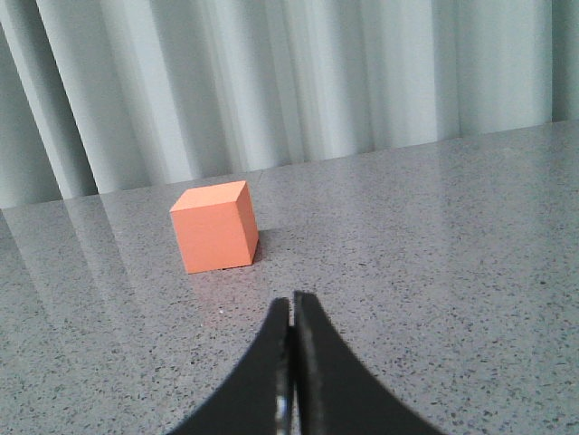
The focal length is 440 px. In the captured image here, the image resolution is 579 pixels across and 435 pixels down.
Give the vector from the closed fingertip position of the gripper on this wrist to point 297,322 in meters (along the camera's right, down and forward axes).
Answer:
(-0.001, -0.007, -0.019)

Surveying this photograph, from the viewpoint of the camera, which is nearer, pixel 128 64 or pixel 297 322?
pixel 297 322

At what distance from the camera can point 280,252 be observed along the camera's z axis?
41.3 cm

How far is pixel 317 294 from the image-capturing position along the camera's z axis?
33.1 cm

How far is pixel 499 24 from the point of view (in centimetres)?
63.5

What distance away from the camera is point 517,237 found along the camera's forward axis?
14.15 inches

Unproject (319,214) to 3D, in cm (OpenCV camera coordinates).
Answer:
(3.6, 0.8, 48.2)

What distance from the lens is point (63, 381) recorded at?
0.288 m

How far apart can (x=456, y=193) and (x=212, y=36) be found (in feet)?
1.391

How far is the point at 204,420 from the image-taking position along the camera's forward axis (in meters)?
0.065

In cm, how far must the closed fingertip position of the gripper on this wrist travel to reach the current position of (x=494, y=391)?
15.5

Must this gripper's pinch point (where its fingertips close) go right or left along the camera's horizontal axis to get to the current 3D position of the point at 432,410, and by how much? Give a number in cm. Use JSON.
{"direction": "right", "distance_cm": 6.7}

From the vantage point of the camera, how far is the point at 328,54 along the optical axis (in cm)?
64.4

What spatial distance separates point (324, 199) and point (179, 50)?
331 millimetres

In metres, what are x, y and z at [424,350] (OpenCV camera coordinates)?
(0.079, 0.082, 0.256)

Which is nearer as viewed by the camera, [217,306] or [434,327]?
[434,327]

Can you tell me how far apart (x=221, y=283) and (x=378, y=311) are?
140 millimetres

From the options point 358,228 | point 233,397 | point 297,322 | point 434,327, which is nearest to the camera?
point 233,397

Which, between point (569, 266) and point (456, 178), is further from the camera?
point (456, 178)

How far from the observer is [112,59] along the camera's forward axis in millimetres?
692

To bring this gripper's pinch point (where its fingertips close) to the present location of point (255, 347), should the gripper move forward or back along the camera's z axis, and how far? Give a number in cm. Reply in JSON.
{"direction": "back", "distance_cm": 2.9}

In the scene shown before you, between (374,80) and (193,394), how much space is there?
55.7cm

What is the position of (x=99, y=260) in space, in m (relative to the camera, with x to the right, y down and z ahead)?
(-0.195, 0.056, 0.469)

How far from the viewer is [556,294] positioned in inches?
11.10

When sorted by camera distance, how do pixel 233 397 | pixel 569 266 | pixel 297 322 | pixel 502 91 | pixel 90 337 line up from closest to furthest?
pixel 233 397 < pixel 297 322 < pixel 569 266 < pixel 90 337 < pixel 502 91

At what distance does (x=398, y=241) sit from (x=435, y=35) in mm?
378

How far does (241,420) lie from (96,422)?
0.743 feet
